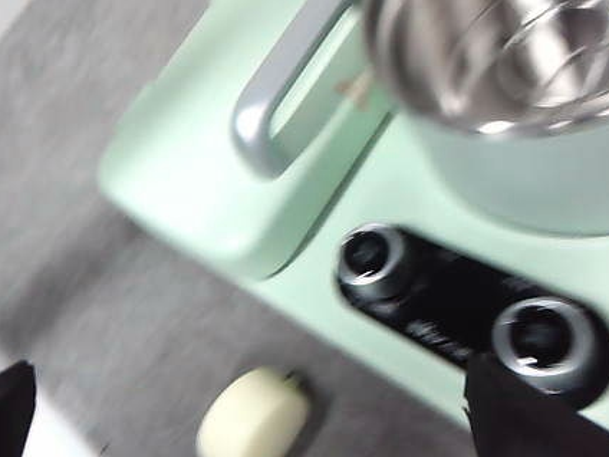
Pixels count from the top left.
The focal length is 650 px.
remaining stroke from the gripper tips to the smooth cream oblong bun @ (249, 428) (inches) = 7
